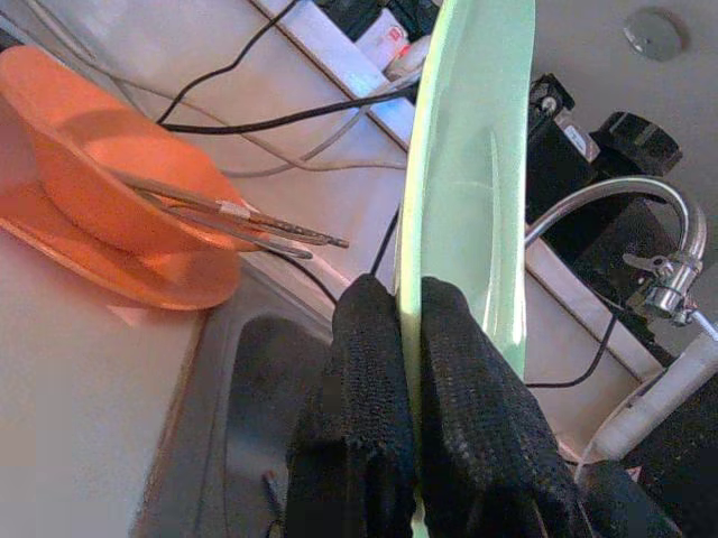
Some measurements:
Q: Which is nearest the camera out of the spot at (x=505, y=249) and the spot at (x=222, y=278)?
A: The spot at (x=505, y=249).
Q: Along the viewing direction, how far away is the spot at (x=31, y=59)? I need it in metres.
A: Roughly 0.284 m.
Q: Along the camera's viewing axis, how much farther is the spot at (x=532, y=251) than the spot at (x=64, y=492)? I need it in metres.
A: Roughly 0.415 m.
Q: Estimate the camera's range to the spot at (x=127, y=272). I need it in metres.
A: Roughly 0.283 m.
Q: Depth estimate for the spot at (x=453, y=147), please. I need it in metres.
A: Roughly 0.168 m.
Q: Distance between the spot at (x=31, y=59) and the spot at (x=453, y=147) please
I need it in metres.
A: Roughly 0.283 m.
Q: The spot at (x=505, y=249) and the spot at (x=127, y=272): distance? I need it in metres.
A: Roughly 0.226 m.
